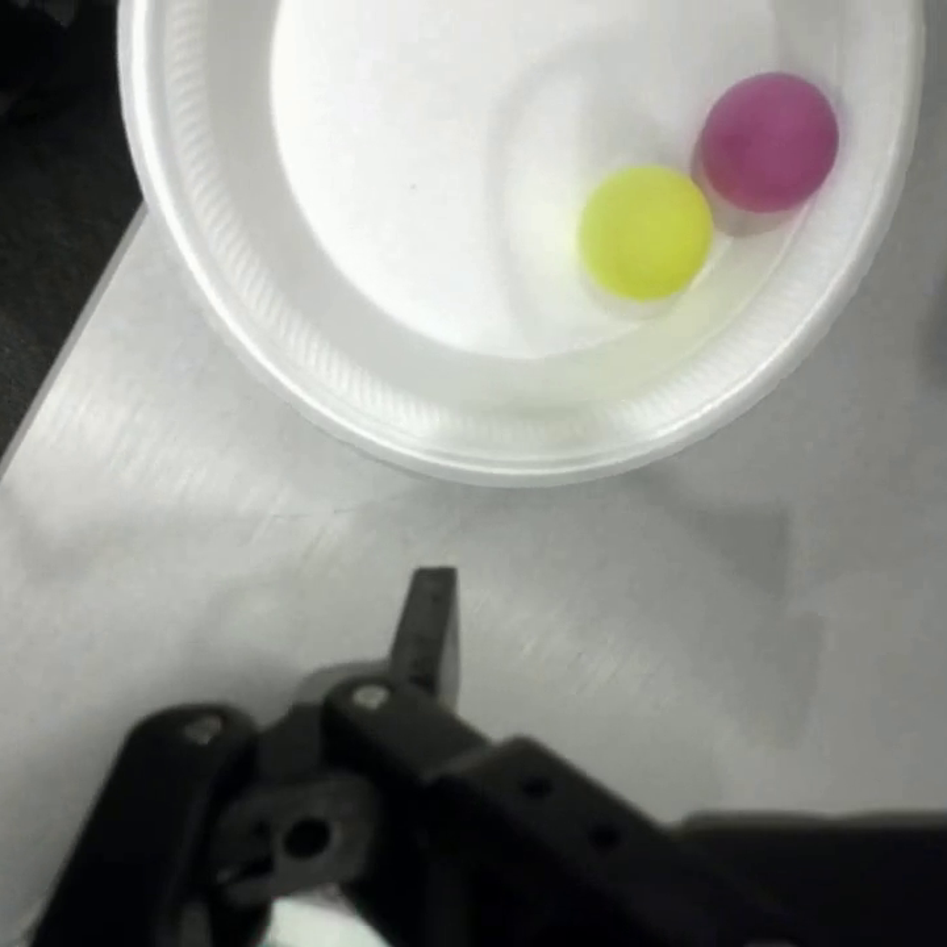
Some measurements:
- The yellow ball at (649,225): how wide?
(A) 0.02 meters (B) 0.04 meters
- B
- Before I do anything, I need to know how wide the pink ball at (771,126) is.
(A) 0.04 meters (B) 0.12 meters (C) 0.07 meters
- A
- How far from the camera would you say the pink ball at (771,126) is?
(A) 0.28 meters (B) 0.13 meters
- A
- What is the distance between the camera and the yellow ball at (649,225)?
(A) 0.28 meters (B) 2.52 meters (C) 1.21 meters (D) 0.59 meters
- A
